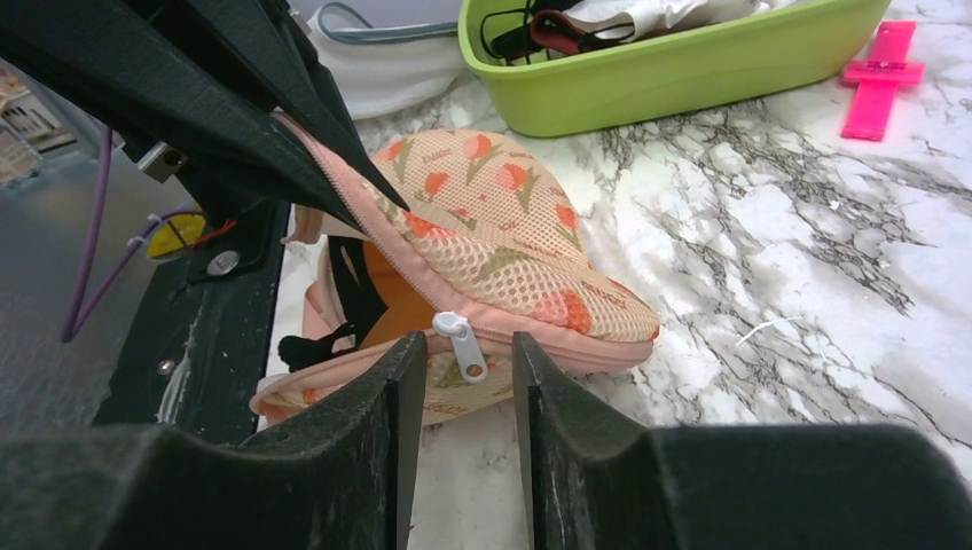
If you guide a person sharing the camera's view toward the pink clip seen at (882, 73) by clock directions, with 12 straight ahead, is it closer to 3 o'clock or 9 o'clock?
3 o'clock

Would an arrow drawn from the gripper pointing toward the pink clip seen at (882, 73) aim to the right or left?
Right

